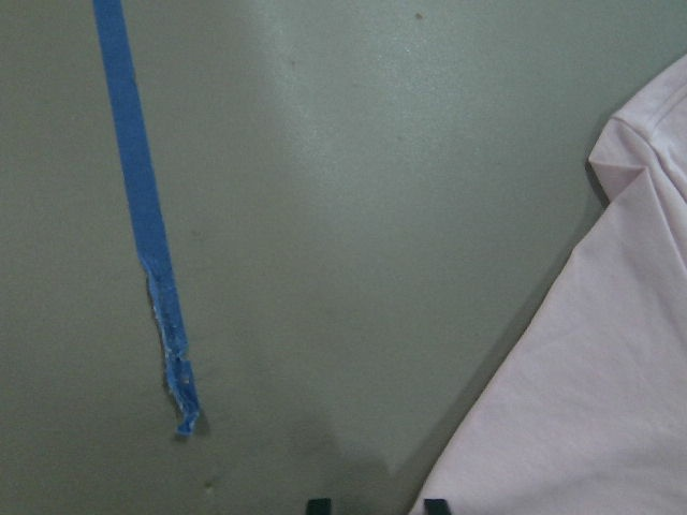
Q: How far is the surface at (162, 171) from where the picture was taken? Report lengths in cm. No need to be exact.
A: 17 centimeters
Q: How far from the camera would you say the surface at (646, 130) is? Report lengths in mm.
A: 219 millimeters
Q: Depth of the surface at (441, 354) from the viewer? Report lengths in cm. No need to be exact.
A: 18 centimeters
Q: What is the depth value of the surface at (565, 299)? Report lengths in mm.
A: 192 millimeters
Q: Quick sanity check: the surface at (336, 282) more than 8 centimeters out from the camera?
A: Yes
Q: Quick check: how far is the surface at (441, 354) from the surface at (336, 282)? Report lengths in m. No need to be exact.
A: 0.05 meters
